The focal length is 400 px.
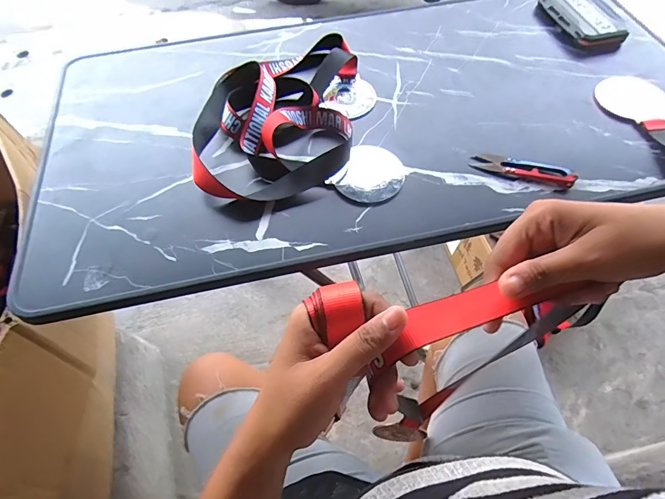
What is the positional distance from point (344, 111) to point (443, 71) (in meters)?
0.15

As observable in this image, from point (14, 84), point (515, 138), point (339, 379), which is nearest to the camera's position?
point (339, 379)

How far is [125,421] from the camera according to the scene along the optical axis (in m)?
0.76

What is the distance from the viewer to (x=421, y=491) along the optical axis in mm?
327

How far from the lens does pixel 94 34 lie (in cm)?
195.4

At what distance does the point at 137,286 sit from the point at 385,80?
377mm

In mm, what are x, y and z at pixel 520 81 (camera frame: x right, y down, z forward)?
(236, -211, 501)

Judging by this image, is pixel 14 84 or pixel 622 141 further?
pixel 14 84

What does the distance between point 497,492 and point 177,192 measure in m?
0.39

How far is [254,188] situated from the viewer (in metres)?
0.43

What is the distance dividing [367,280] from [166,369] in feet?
1.93

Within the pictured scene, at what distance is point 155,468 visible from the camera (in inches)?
32.52

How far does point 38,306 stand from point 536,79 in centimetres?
59.7

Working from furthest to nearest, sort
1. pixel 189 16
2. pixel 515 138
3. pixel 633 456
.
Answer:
1. pixel 189 16
2. pixel 633 456
3. pixel 515 138

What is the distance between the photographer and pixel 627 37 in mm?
547

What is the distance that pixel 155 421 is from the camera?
0.86 m

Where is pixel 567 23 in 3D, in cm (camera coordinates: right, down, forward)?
(32.2, -31.1, 54.9)

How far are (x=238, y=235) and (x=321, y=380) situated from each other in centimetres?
20.6

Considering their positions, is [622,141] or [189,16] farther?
[189,16]

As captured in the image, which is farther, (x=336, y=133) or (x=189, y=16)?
(x=189, y=16)

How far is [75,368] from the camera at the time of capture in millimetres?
517

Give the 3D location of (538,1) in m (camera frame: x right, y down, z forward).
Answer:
(0.302, -0.363, 0.586)

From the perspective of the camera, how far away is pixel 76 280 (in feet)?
1.20
